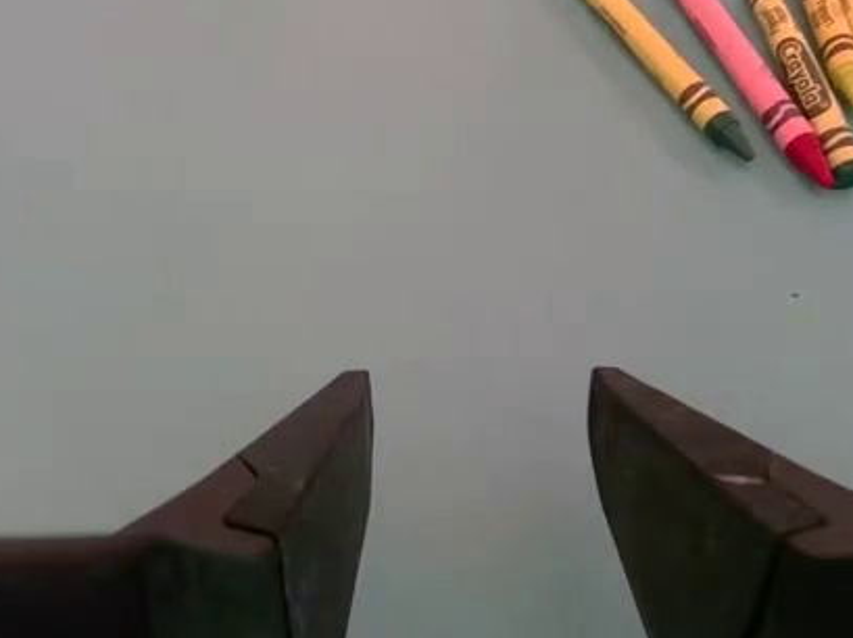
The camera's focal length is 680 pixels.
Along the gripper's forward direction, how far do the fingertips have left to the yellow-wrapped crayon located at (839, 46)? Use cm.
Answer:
10.3 centimetres.
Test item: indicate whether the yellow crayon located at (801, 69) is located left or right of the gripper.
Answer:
Right.
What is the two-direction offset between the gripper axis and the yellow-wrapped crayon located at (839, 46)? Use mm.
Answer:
Right: 107 millimetres / up: 55 millimetres.
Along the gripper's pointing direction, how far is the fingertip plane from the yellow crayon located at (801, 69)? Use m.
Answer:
0.096 metres.
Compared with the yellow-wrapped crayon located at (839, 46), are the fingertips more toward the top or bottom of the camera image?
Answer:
Bottom.
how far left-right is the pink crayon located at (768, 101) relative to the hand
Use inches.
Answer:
Right: 3.2 inches.
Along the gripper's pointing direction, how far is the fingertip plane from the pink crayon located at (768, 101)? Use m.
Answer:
0.088 metres.
